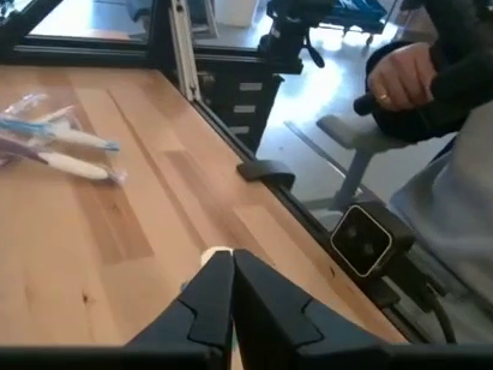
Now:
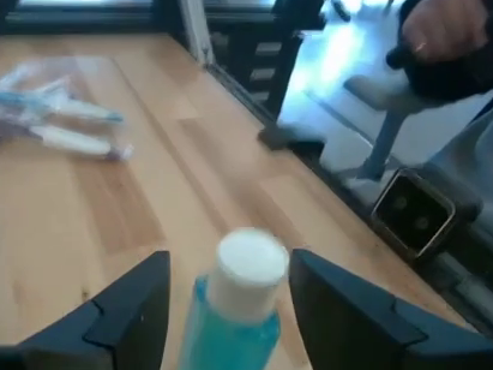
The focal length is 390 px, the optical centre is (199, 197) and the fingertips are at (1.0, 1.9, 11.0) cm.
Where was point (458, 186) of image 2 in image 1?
[402, 219]
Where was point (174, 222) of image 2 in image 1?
[161, 241]
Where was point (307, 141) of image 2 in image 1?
[279, 175]
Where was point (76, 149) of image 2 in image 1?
[77, 174]
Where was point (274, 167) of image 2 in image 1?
[248, 197]
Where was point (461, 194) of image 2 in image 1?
[398, 225]
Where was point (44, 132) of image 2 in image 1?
[50, 158]
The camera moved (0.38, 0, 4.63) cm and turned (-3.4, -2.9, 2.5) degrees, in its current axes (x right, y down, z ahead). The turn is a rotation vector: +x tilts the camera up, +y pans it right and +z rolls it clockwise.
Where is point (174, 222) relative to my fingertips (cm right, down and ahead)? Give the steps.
In image 1: (161, 241)
Lens distortion: small
With the camera's turn undone = (161, 241) rotated by (3.4, 2.9, -2.5) degrees = (182, 219)
Shift in x = 182 - 174 = 8 px, too small to triangulate
Depth by eye ≈ 25.6 cm
Right of the camera = (x - centre x) · depth / focal length = (174 - 199) · 25.6 / 390 = -1.6 cm
Down from the camera = (y - centre y) · depth / focal length = (222 - 197) · 25.6 / 390 = 1.6 cm
From the fingertips = (right, down, depth) - fingertips = (-1.6, 1.6, 25.6) - (1.0, 1.9, 11.0) = (-2.6, -0.3, 14.6) cm
Would the fingertips close on that exact spot? no
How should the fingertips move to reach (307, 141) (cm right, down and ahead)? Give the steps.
In image 1: (279, 175)
Lens distortion: small
With the camera's turn undone = (279, 175) rotated by (3.4, 2.9, -2.5) degrees = (299, 147)
Shift in x = 299 - 307 = -8 px, too small to triangulate
Depth by eye ≈ 34.8 cm
Right of the camera = (x - centre x) · depth / focal length = (307 - 199) · 34.8 / 390 = 9.6 cm
Down from the camera = (y - centre y) · depth / focal length = (141 - 197) · 34.8 / 390 = -5.0 cm
From the fingertips = (right, down, depth) - fingertips = (9.6, -5.0, 34.8) - (1.0, 1.9, 11.0) = (8.6, -6.9, 23.8) cm
Would the fingertips close on that exact spot? no
